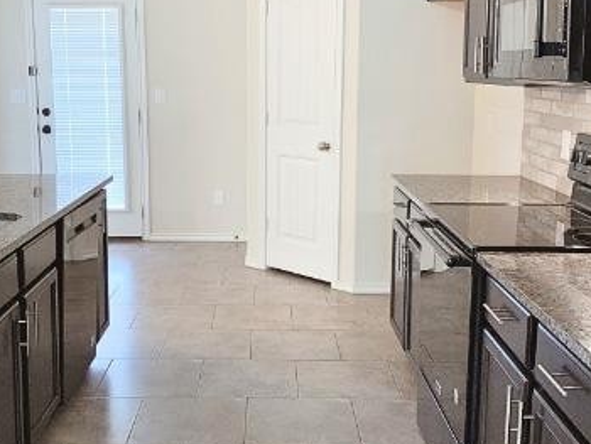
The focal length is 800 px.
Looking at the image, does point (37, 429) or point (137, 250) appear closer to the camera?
point (37, 429)

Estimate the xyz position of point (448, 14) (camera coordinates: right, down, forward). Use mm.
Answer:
(920, -1255, 4874)

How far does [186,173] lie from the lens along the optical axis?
645 centimetres

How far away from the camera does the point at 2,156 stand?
20.8ft

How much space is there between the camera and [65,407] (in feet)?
11.0

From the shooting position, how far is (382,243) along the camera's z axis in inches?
201

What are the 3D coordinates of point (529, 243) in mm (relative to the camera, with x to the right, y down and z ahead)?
(693, 64, 2443)

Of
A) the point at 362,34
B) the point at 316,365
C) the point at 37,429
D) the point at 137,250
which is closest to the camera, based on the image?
the point at 37,429

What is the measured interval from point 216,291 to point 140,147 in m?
1.82

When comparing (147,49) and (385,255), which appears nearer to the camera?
(385,255)

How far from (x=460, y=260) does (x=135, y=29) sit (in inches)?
174

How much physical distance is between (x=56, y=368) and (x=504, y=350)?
5.72 ft

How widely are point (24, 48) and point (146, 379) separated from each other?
360cm

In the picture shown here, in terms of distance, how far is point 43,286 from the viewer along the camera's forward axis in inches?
112

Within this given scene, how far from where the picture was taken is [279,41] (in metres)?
5.27

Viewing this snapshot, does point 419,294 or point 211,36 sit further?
point 211,36

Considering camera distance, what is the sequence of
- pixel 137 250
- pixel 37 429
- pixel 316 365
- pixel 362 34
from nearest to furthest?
pixel 37 429, pixel 316 365, pixel 362 34, pixel 137 250

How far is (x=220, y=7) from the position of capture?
620 centimetres

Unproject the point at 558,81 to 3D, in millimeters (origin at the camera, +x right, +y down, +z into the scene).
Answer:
(787, -422, 2454)

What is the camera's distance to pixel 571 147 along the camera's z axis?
3310mm

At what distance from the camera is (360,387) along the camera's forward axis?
12.0 feet

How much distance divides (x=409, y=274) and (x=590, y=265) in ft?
4.25

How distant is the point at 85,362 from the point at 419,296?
149 cm
